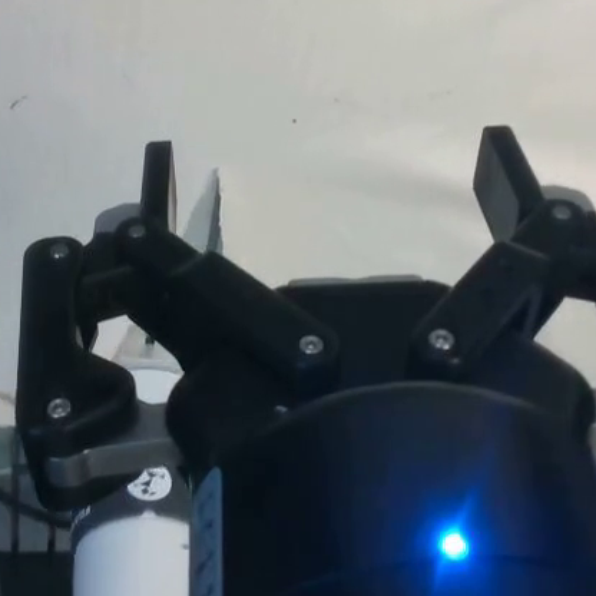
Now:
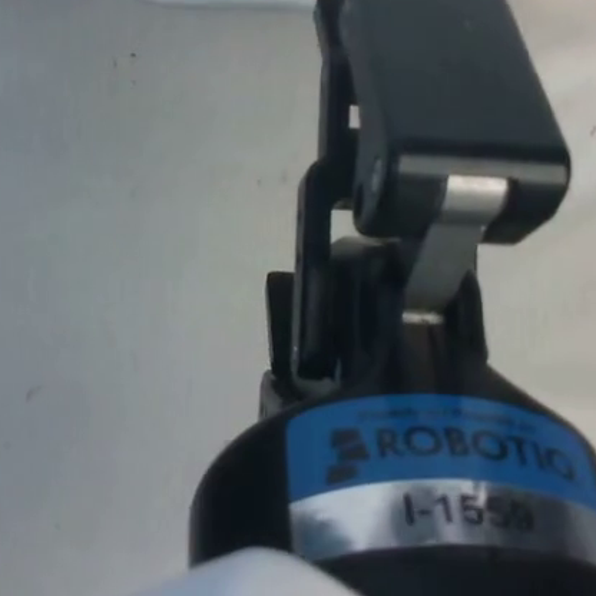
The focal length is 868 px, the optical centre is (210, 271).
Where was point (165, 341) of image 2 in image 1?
[161, 63]
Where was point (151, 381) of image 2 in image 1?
[142, 105]
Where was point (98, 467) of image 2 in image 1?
[81, 189]
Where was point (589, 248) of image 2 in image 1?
out of view
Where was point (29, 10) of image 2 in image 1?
out of view
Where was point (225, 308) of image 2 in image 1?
[228, 31]
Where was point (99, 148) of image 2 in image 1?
out of view
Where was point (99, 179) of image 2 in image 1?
out of view
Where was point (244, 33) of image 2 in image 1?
out of view
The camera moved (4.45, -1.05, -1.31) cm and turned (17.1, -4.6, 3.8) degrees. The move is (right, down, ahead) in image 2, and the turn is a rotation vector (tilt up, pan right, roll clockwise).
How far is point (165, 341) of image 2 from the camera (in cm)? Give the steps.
Same point in image 1: (161, 63)
Lens distortion: small
With the camera's turn undone = (161, 63) rotated by (-17.1, 4.6, -3.8) degrees = (227, 327)
Shift in x = 227 - 165 = 62 px
Pixels from centre = 227 - 210 = 17 px
Depth = (focal length * move right - pixels from centre * move ahead) / shift = (868 * 4.45 - 17 * (-1.31)) / 62 = (3862.6 - (-22.27)) / 62 = 3884.87 / 62 = 62.7 cm
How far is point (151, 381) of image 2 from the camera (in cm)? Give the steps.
Same point in image 1: (142, 105)
Lens distortion: small
With the camera's turn undone = (142, 105) rotated by (-17.1, 4.6, -3.8) degrees = (211, 369)
Shift in x = 211 - 151 = 60 px
Pixels from centre = 211 - 210 = 1 px
Depth = (focal length * move right - pixels from centre * move ahead) / shift = (868 * 4.45 - 1 * (-1.31)) / 60 = (3862.6 - (-1.31)) / 60 = 3863.91 / 60 = 64.4 cm
